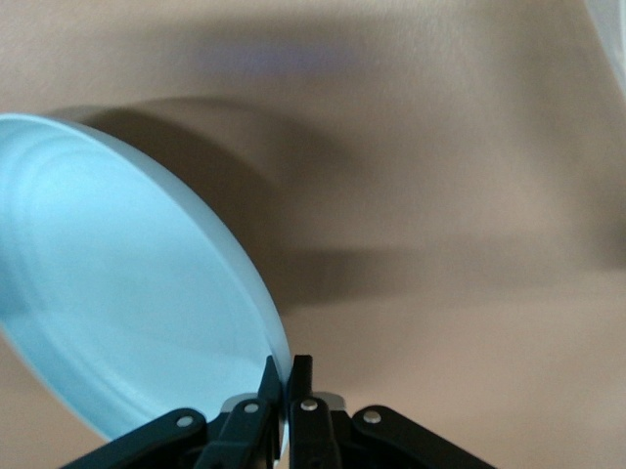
Depth to the blue plate at (118, 294), please. Tell me briefly. Answer: 18.7cm from the camera.
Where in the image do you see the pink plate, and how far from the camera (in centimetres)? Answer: I can't see the pink plate here.
